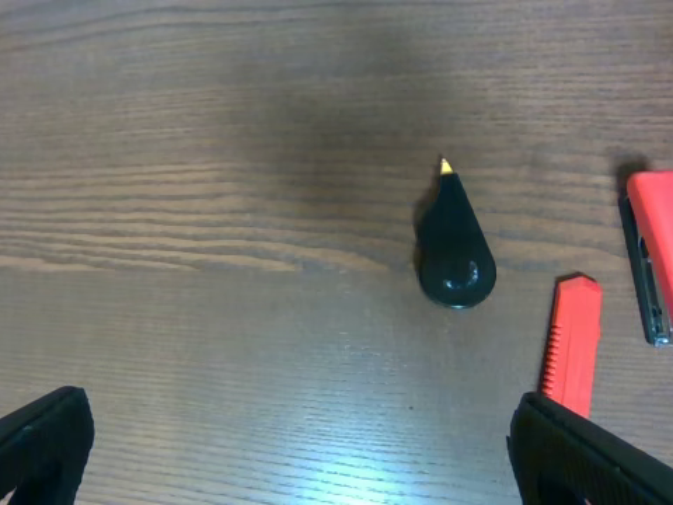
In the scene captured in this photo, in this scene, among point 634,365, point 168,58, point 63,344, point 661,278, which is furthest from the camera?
point 168,58

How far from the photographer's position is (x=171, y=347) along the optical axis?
315 mm

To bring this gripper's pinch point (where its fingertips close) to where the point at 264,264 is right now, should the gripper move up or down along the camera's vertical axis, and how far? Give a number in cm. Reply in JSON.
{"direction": "up", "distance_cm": 2.5}

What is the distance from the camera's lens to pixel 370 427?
295mm

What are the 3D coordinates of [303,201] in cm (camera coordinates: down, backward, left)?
(-3.6, -32.3, 2.4)

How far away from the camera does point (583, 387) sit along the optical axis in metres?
0.28

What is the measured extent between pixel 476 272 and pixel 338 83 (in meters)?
0.17

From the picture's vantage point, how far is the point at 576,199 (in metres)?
0.31

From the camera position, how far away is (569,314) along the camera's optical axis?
288 millimetres

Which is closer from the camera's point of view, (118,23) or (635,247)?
(635,247)

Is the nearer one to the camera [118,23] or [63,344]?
[63,344]

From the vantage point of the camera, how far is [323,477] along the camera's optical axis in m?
0.29

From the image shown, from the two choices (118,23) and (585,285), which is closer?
(585,285)

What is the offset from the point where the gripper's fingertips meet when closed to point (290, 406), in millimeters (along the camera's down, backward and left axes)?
(68, -207, 22)

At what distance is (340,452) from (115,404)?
0.532ft

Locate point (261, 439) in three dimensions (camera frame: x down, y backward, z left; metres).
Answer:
(0.125, -0.300, 0.051)

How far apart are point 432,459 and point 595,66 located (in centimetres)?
27.9

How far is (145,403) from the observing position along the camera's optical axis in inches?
12.23

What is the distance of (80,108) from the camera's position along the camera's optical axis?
0.35m

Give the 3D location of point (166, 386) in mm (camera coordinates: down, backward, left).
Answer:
(95, -311, 120)

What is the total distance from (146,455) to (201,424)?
0.149 feet

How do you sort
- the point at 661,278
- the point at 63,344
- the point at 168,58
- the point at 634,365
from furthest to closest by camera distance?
the point at 168,58
the point at 63,344
the point at 634,365
the point at 661,278

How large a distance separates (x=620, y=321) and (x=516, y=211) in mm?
91

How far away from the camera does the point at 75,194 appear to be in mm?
342

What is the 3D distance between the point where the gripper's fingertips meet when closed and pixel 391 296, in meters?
0.22

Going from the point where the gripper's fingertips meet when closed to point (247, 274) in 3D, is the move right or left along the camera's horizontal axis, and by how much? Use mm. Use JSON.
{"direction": "left", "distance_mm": 54}

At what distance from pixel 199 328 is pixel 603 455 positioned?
0.28 m
